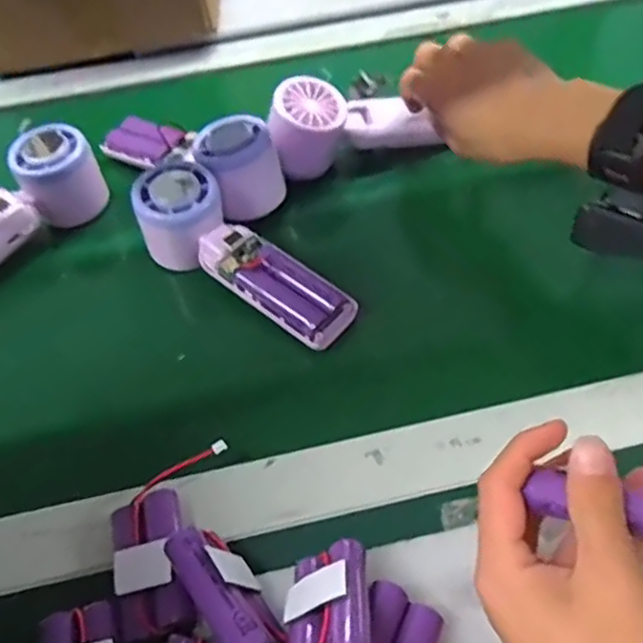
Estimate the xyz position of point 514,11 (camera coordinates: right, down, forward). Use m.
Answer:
(0.187, -0.299, 0.653)

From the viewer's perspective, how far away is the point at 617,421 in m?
0.375

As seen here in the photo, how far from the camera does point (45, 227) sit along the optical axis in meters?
0.515

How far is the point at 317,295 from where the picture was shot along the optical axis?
0.422 meters

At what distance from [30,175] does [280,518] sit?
29.9 centimetres

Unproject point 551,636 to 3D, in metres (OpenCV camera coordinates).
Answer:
(0.081, 0.111, 0.239)

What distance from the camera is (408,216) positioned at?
1.765ft

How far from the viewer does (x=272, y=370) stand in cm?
48.9

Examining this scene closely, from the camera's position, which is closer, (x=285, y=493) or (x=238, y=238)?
(x=285, y=493)

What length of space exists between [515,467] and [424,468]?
0.094 metres

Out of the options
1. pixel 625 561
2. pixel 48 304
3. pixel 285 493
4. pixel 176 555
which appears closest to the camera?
pixel 625 561

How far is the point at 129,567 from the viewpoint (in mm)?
323

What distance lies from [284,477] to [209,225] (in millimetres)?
180

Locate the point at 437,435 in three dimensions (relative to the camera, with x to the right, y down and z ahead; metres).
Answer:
(0.064, 0.063, 0.374)

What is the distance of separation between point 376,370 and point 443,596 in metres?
0.208

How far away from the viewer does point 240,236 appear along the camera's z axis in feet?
1.447

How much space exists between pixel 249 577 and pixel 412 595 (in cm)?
7.6

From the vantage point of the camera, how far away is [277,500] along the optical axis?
35.7 cm

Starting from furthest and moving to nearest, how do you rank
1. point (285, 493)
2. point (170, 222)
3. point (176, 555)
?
point (170, 222)
point (285, 493)
point (176, 555)

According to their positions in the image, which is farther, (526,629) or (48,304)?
(48,304)

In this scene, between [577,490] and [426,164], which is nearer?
[577,490]

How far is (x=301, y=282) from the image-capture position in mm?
427

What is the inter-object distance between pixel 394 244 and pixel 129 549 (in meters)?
0.301
